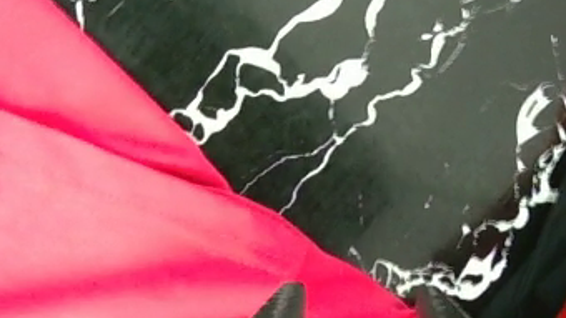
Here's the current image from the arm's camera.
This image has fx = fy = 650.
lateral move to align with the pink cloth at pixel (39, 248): left: 11.1 centimetres
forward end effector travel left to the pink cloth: 5.4 centimetres
